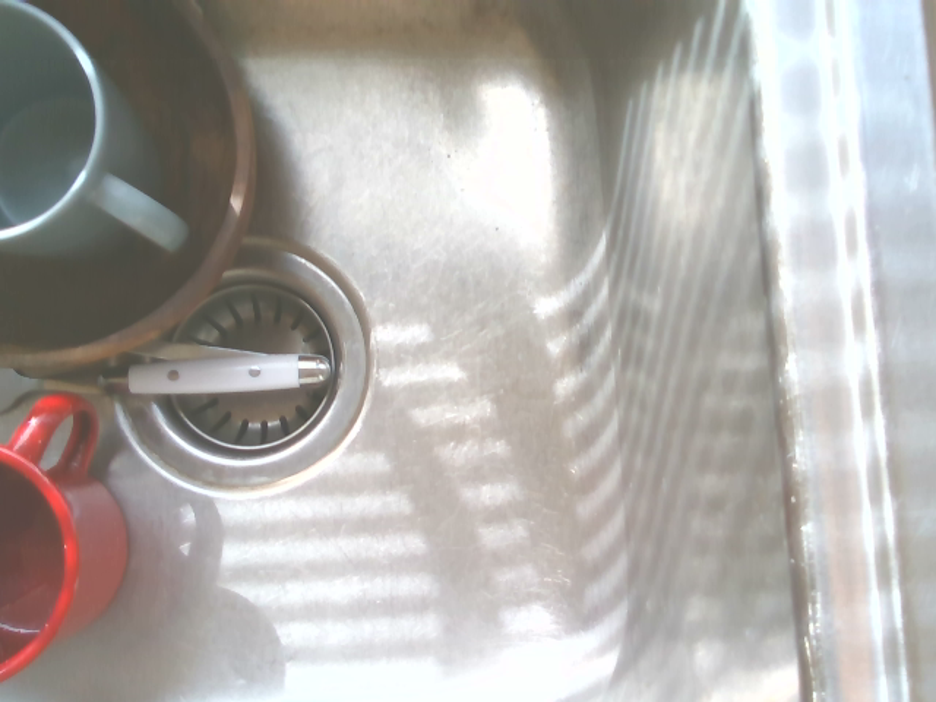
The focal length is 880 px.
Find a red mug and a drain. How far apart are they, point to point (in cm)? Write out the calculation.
Red mug: pixel (88, 533), depth ≈ 36.3 cm
Drain: pixel (269, 424), depth ≈ 41.7 cm
Gap in the image plane ≈ 7.2 cm
Depth gap = 41.7 - 36.3 = 5.4 cm
Distance = sqrt(gap in the image plane^2 + depth gap^2) = sqrt(7.2^2 + 5.4^2) = 9.0 cm
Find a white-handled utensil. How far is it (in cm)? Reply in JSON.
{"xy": [221, 375], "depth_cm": 39.9}
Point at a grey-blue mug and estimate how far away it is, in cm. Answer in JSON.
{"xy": [50, 130], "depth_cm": 39.4}
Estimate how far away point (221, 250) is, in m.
0.35
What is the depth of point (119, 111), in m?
0.34
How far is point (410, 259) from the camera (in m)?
0.42
